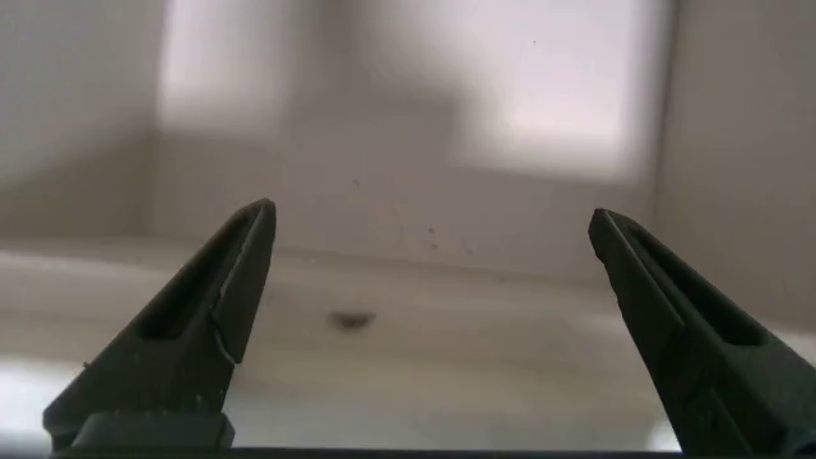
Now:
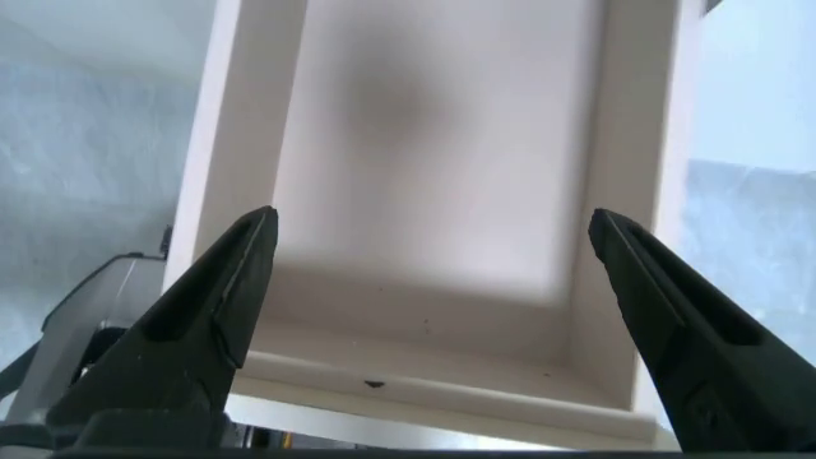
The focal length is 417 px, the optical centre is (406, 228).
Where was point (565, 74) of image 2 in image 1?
[610, 93]
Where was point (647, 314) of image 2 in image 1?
on the gripper
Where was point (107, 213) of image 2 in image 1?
out of view
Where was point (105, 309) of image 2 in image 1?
out of view
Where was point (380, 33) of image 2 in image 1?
[305, 23]
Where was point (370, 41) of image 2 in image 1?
[288, 37]
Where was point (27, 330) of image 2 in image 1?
out of view
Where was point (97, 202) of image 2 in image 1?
out of view
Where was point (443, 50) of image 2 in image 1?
[411, 52]
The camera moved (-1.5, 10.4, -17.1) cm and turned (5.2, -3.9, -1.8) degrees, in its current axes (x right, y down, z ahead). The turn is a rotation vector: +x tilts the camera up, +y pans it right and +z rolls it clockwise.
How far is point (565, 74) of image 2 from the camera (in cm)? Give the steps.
Same point in image 1: (610, 93)
Lens distortion: small
Without the rotation = (610, 93) rotated by (-5.2, 3.9, 1.8) degrees = (645, 137)
Parallax in x = 645 − 565 = 80 px
Pixels from centre = 645 − 406 = 239 px
Depth = (focal length × move right − pixels from centre × move ahead) / parallax = (417 × (-1.5) − 239 × (-17.1)) / 80 = (-625.5 − (-4086.9)) / 80 = 3461.4 / 80 = 43.3 cm
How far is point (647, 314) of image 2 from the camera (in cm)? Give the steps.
Same point in image 1: it moves with the camera, so can't triangulate
Depth by eye ≈ 10.1 cm
